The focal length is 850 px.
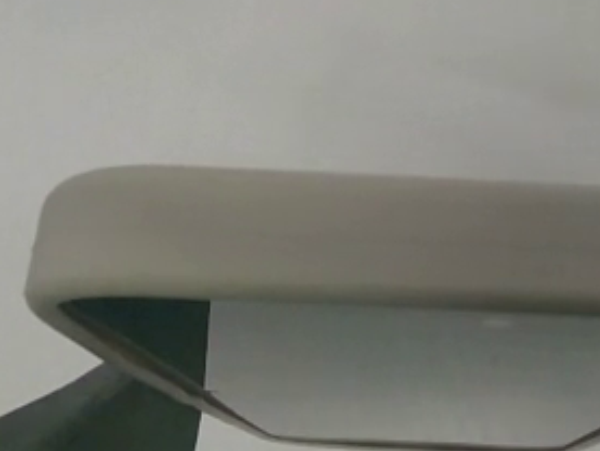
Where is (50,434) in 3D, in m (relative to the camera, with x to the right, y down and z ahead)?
(-0.027, 0.023, 0.097)

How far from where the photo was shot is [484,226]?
0.071 m

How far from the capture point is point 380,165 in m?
0.341

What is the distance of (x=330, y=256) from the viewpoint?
0.234 ft

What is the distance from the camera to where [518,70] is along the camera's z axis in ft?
1.067

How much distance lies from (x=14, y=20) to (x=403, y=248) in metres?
0.373

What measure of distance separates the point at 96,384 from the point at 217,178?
5.1 cm

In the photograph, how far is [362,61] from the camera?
347 millimetres

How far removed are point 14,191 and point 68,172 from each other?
0.028 metres

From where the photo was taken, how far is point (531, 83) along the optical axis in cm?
32.3

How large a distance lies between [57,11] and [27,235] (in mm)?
100

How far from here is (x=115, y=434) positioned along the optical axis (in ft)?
0.354

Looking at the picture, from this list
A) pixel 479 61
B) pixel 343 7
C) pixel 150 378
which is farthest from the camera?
pixel 343 7

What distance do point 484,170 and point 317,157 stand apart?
69mm

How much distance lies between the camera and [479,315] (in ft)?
0.244

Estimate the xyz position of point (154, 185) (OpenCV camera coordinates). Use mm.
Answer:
(-12, -3, 76)

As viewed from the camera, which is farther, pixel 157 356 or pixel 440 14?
pixel 440 14

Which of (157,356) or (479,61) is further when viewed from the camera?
(479,61)

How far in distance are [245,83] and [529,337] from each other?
0.294 metres

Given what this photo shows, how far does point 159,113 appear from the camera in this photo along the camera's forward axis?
376 mm

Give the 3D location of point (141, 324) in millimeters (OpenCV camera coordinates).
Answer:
(-16, 10, 89)

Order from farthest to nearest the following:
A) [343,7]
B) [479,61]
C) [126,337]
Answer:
1. [343,7]
2. [479,61]
3. [126,337]
